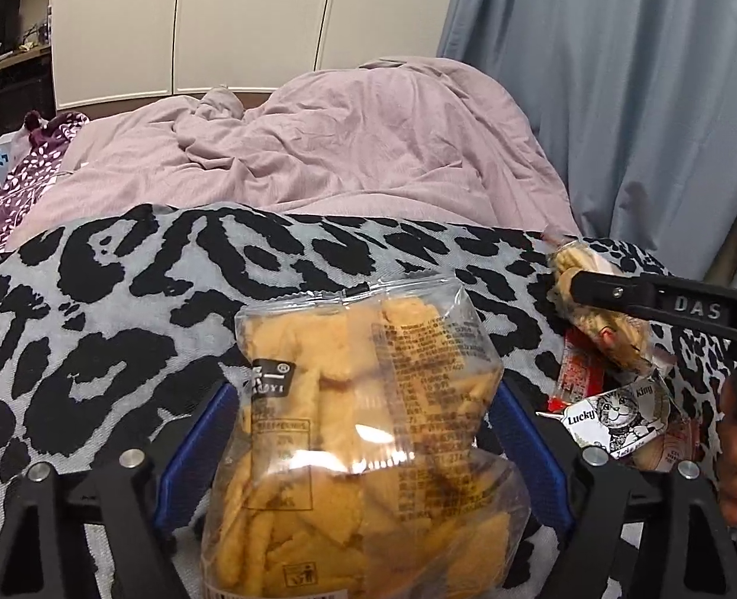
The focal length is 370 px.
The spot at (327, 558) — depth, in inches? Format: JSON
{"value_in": 2.8}
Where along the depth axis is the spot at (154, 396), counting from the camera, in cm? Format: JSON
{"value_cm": 13.0}
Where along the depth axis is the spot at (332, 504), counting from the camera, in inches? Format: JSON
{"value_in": 3.0}
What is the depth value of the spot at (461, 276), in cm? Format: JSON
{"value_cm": 22.9}
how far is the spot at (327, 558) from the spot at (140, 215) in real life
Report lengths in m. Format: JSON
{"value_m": 0.223}
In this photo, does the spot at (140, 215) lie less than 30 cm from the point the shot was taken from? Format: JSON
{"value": true}
